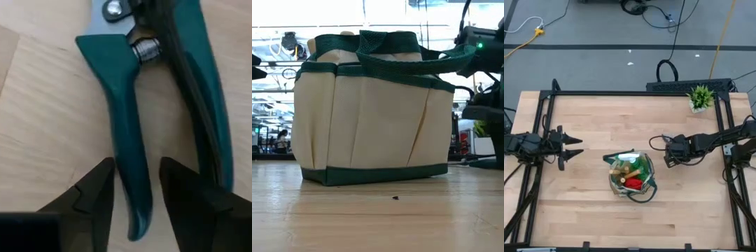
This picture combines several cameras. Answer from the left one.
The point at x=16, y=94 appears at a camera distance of 102 mm.
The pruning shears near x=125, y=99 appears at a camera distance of 89 mm.
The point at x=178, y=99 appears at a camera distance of 103 mm.
